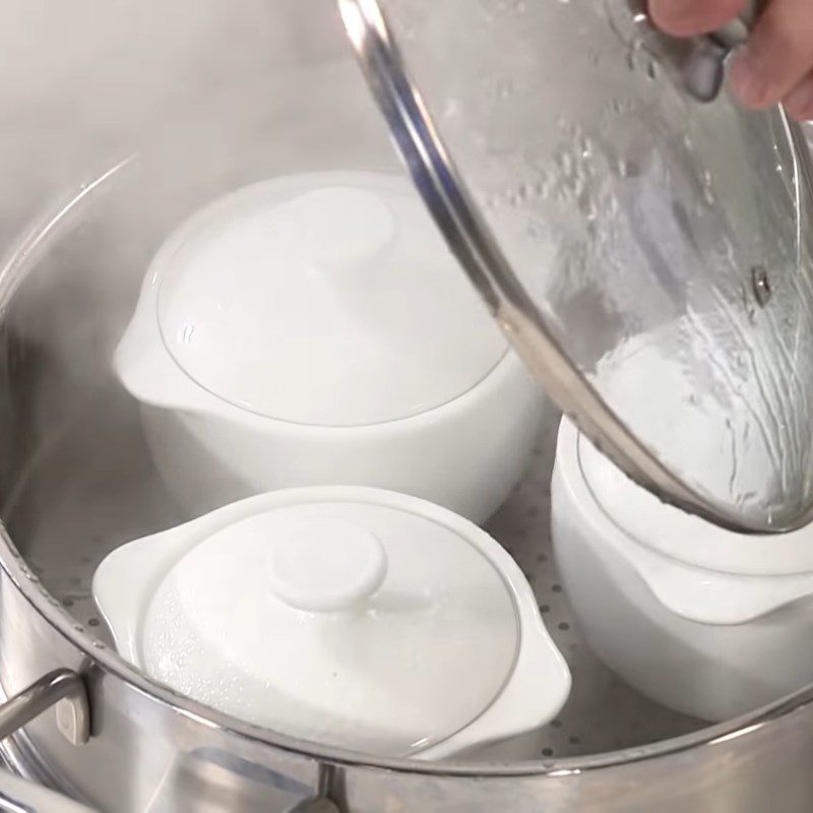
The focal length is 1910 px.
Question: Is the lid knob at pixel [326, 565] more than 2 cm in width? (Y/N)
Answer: Y

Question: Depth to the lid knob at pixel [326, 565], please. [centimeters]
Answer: It's roughly 56.7 cm from the lens.

